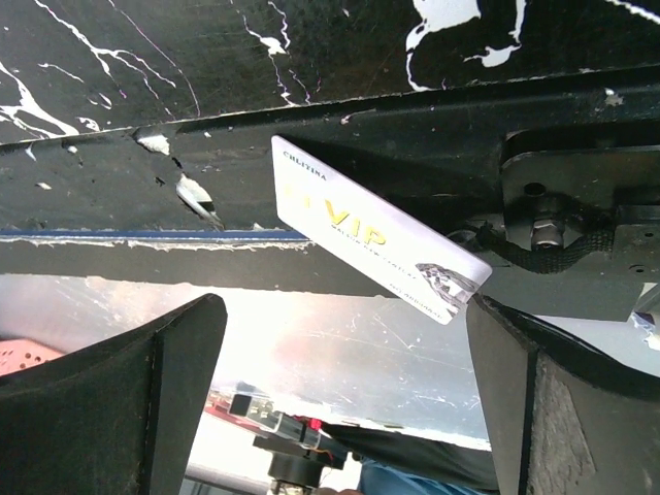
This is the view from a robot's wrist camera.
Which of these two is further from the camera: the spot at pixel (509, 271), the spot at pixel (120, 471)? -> The spot at pixel (509, 271)
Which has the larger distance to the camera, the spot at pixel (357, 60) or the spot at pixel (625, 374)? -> The spot at pixel (357, 60)
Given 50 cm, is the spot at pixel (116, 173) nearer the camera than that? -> Yes
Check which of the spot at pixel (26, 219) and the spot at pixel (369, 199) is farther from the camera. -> The spot at pixel (26, 219)
